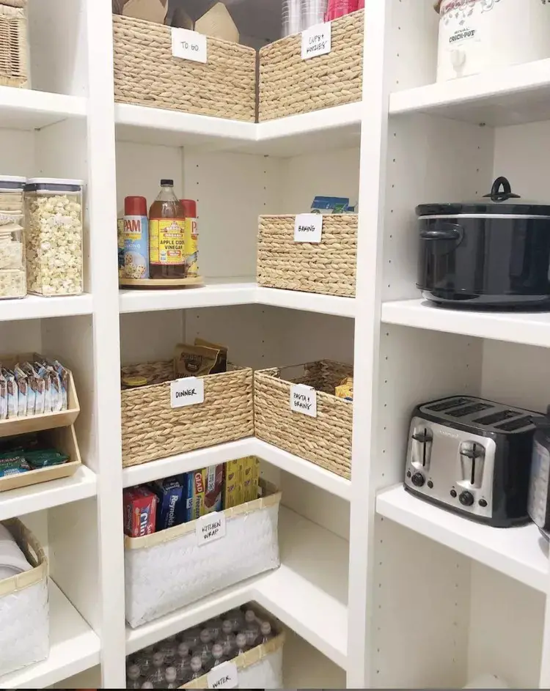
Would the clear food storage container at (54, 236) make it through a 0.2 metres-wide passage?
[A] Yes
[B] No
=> [A] Yes
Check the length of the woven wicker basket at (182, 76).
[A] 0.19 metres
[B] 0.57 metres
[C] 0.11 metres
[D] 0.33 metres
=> [D] 0.33 metres
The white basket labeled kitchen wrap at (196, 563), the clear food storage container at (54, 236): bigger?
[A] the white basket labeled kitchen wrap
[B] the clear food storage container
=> [A] the white basket labeled kitchen wrap
